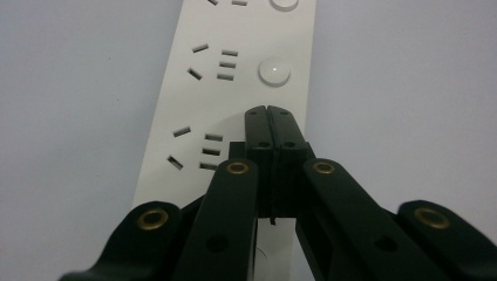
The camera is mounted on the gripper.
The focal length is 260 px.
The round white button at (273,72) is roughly 0.6 inches across.
